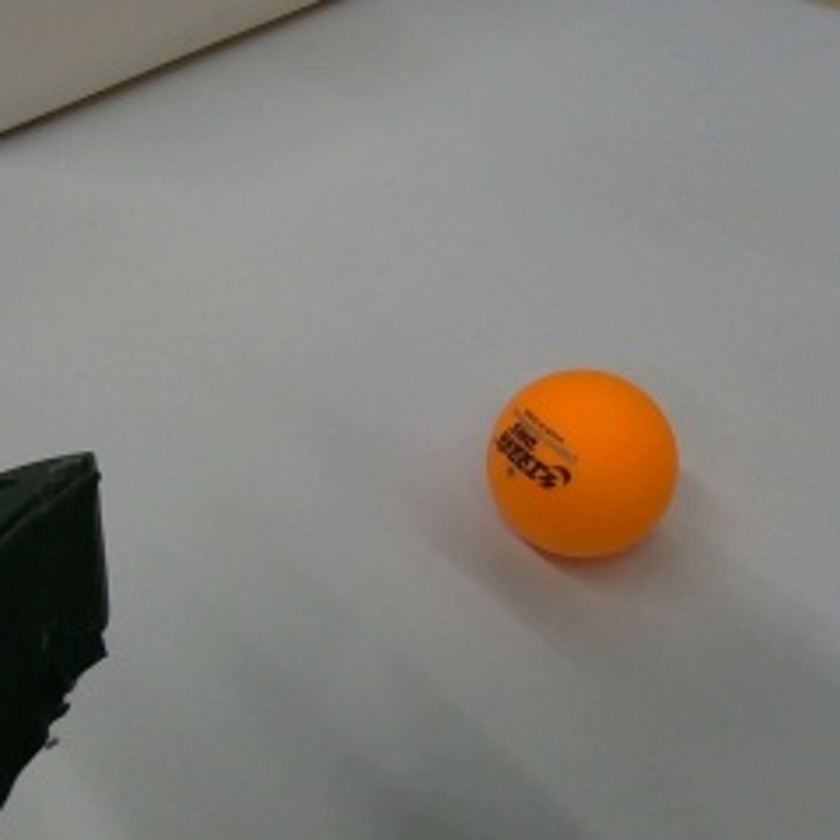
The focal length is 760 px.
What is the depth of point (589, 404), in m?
0.152
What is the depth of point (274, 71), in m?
0.328
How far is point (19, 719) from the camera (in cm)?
6.1
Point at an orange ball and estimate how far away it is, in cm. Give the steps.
Position in the image: (582, 453)
Edge pixels: (488, 465), (677, 465)
Apparent span = 677 - 488 = 189 px
Physical span ~ 3.8 cm
Distance from the camera = focal length * physical span / apparent span = 760 * 3.8 / 189 = 15.3 cm
